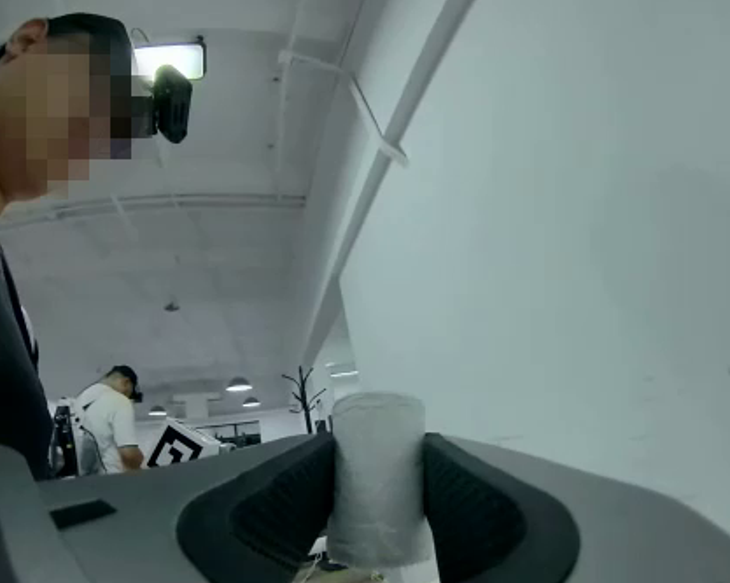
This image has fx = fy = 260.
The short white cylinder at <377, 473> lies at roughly 0.09 m from the camera.
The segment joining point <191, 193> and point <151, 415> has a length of 6.53 m.
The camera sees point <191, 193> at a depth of 2.43 m.
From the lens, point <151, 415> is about 5.52 m away.
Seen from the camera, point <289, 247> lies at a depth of 3.68 m.
